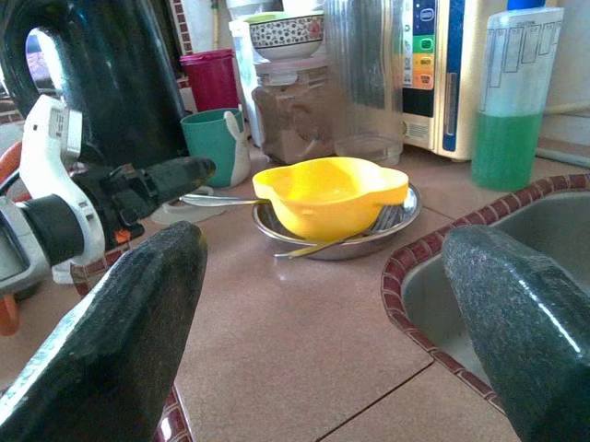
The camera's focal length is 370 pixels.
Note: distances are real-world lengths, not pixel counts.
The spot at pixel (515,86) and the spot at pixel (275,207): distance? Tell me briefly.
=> roughly 26 cm
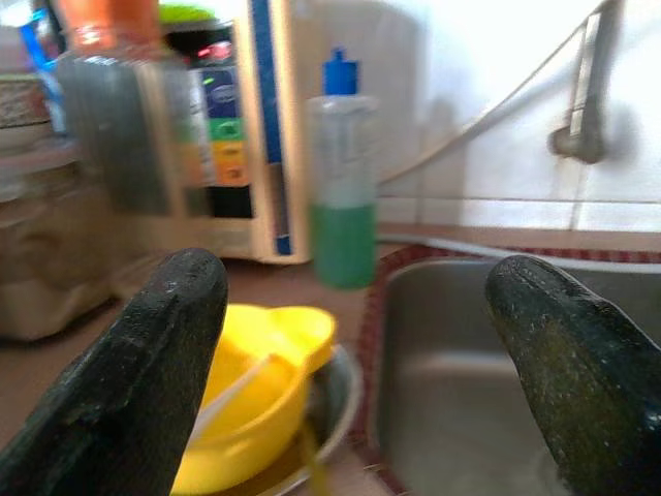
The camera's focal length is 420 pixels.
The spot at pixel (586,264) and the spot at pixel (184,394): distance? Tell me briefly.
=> roughly 47 cm
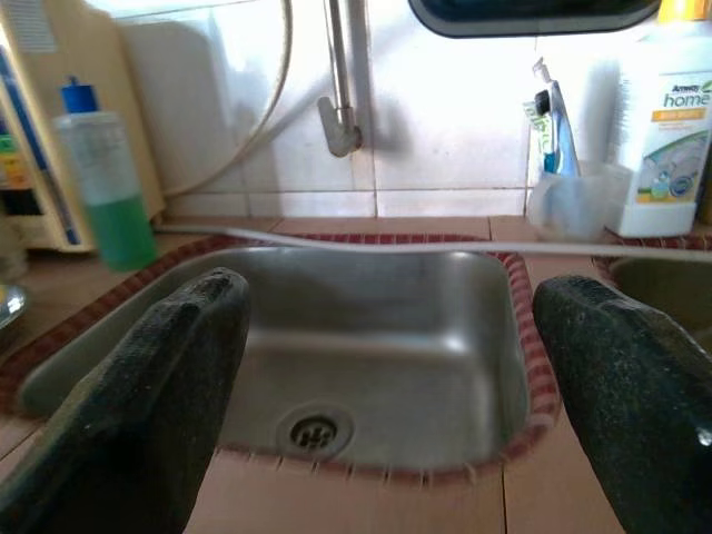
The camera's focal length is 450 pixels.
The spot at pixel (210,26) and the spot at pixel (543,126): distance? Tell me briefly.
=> roughly 43 cm
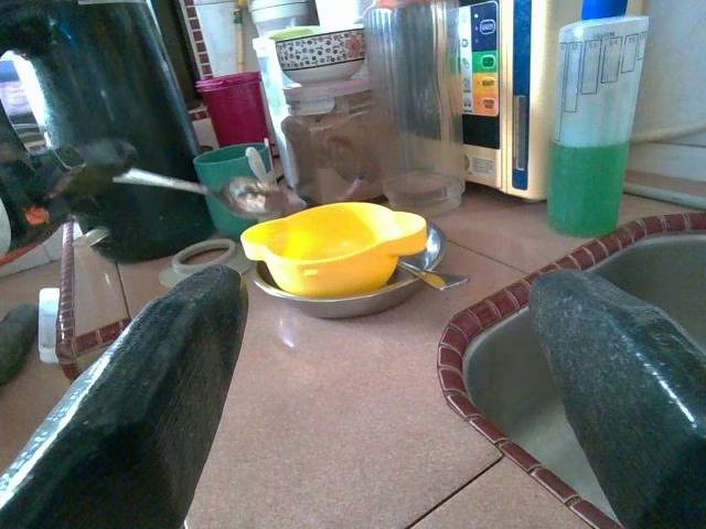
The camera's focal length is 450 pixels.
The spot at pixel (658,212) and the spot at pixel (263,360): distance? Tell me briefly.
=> roughly 39 cm
